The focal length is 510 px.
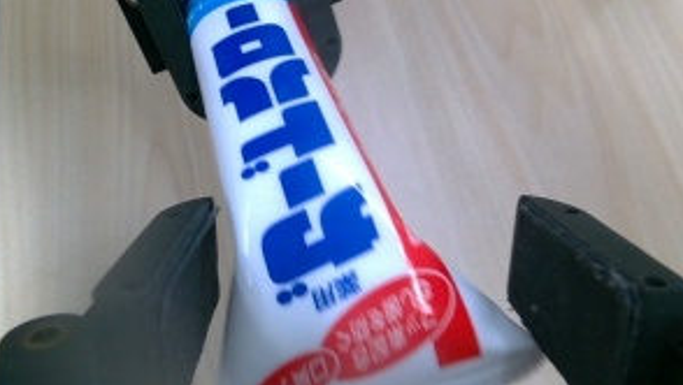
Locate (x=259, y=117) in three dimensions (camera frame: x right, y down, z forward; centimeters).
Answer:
(-1.6, -1.5, 9.7)

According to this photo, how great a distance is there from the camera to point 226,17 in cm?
11.7

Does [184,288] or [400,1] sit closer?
[184,288]

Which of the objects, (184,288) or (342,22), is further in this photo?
(342,22)

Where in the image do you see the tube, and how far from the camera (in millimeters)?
(317, 226), 91 millimeters

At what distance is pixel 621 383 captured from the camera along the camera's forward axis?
0.243 feet

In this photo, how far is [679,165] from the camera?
0.23m

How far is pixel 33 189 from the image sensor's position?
0.21 m

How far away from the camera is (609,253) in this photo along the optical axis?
7.9 cm

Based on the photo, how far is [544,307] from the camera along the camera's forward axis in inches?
3.67

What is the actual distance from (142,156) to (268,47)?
0.14 m

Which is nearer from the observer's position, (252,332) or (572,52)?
(252,332)

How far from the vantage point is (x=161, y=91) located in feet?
0.77

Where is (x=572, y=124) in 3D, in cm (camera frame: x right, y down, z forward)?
(10.5, -3.1, 23.5)

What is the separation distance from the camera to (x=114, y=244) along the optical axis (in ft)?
0.67

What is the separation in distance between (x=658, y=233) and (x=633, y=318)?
17.2 cm

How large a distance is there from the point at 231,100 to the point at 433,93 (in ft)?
0.50

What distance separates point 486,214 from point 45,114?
0.672 feet
